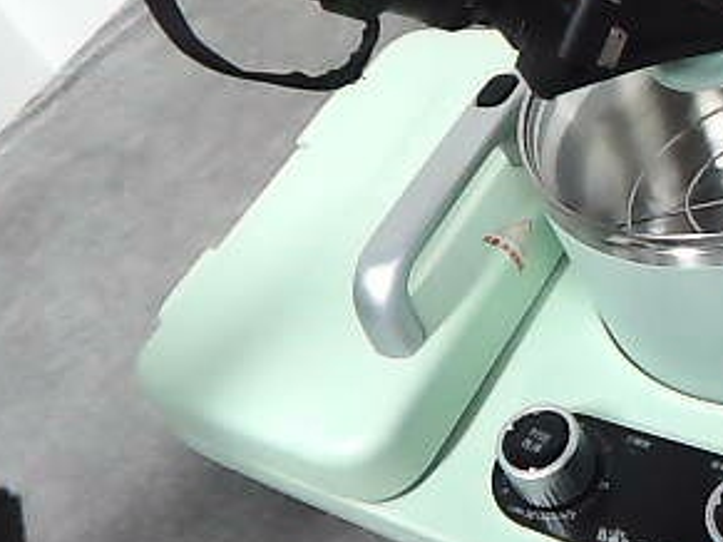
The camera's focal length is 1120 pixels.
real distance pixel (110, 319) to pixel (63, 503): 5.4 inches.
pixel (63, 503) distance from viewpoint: 24.9 inches.
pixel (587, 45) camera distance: 13.5 inches.
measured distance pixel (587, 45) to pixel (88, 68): 29.3 inches.
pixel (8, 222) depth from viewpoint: 34.7 inches.
